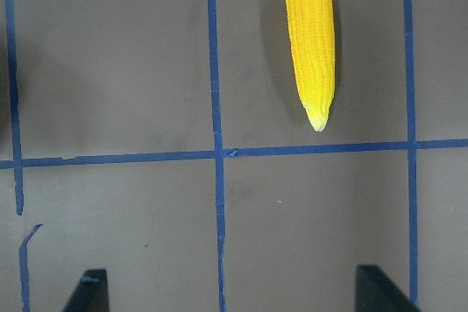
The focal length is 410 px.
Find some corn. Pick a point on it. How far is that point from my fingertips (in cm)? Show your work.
Where the fingertips would meet: at (229, 276), depth ≈ 16.0 cm
Corn: at (312, 50), depth ≈ 44.7 cm
Forward = object depth - fingertip depth = 44.7 - 16.0 = 28.7 cm
Right of the fingertips ≈ 11.3 cm
Down from the fingertips ≈ -14.5 cm
Straight-line distance = sqrt(forward^2 + right^2 + down^2) = sqrt(28.7^2 + 11.3^2 + (-14.5)^2) = 34.1 cm
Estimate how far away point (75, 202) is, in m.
0.495
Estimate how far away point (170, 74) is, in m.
0.489
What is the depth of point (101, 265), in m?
0.499
